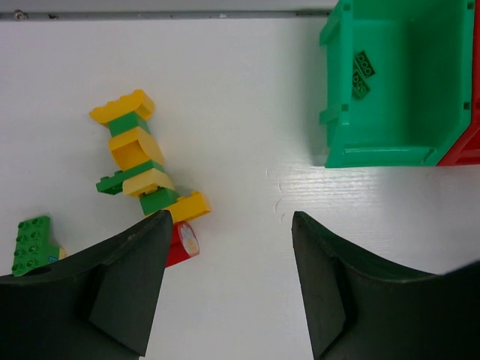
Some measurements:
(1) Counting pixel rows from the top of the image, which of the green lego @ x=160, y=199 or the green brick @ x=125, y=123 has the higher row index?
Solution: The green lego.
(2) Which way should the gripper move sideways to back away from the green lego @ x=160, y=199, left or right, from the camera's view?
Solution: Right.
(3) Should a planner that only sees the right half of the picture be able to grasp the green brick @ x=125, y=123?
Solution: No.
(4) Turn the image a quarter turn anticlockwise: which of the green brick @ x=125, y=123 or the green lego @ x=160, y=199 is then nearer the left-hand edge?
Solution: The green brick.
